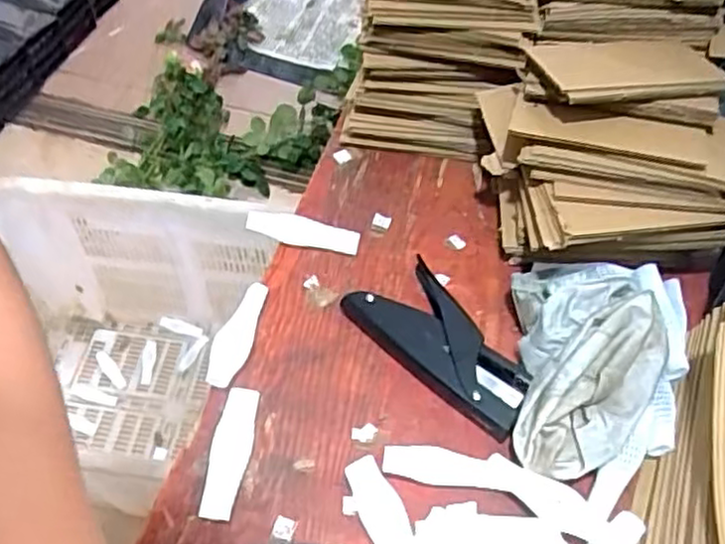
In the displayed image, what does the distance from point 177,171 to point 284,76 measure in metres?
0.460

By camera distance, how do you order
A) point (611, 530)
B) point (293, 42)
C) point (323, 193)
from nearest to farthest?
point (611, 530) → point (323, 193) → point (293, 42)

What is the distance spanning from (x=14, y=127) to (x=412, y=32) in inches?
62.28

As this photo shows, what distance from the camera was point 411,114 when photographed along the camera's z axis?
64.8 centimetres

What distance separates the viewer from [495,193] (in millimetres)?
615

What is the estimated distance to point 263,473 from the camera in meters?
0.483

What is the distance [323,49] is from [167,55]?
18.11 inches

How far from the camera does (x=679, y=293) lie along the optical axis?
55.8 cm

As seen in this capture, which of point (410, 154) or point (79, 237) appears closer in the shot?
point (410, 154)

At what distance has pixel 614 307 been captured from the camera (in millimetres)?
490

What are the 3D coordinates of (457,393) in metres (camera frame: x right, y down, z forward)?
(0.066, 0.085, 0.497)

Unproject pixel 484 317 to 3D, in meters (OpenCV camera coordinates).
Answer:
(0.095, 0.035, 0.557)

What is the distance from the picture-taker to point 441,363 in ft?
1.678

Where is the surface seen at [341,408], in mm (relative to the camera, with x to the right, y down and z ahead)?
(-15, 98, 512)

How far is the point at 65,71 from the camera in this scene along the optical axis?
2.037 meters

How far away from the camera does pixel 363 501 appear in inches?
18.20

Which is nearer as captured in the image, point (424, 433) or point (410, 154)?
point (424, 433)

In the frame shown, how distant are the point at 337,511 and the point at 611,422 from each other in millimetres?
191

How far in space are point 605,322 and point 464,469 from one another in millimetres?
138

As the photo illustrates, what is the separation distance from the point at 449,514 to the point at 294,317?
7.73 inches

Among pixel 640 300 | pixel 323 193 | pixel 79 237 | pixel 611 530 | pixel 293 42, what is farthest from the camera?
pixel 293 42

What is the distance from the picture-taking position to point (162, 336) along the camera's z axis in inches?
58.44
